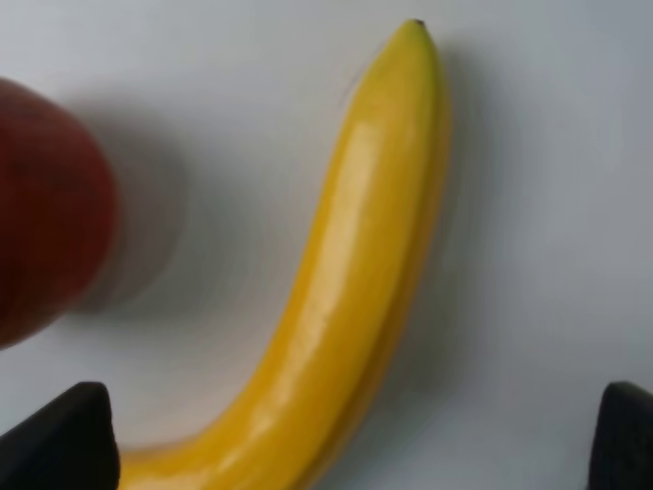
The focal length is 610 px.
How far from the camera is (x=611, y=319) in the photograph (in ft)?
0.67

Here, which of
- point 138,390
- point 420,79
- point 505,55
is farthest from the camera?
point 138,390

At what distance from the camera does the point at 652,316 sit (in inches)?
7.93

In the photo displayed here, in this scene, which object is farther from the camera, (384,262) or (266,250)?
(266,250)

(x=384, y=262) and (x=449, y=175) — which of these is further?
(x=449, y=175)

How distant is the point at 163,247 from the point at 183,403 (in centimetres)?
5.6

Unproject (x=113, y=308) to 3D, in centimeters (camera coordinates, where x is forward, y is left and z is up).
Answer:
(21.9, 7.4, -2.1)

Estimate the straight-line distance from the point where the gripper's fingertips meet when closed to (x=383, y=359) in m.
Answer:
0.06

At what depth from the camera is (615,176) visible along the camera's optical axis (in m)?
0.20

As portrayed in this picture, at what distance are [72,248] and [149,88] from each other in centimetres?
6.8

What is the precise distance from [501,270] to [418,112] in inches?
2.57

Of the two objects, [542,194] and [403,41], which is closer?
[403,41]

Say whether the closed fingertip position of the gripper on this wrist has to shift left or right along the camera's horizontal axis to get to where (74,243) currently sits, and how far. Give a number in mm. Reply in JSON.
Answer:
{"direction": "left", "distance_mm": 72}

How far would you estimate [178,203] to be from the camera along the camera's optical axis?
8.33 inches

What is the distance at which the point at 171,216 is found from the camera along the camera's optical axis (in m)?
0.21

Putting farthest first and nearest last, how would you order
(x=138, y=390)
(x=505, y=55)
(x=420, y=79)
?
1. (x=138, y=390)
2. (x=505, y=55)
3. (x=420, y=79)

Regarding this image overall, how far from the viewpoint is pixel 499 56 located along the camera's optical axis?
0.20 meters

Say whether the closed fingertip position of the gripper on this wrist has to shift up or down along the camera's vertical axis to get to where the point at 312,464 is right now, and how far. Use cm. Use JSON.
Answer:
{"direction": "down", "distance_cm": 3.2}

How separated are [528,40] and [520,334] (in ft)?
0.31

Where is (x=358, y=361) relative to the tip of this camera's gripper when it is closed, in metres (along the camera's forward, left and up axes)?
(0.055, -0.005, -0.001)

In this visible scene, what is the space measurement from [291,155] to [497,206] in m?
0.07

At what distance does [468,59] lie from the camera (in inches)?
7.72

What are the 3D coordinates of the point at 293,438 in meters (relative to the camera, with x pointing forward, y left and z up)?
(0.178, 0.009, -0.054)

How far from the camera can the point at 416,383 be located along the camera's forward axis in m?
0.21

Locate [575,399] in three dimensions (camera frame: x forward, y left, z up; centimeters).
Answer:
(20.7, -8.4, -5.0)

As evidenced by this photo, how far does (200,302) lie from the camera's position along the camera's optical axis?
0.707 feet

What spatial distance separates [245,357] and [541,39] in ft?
0.47
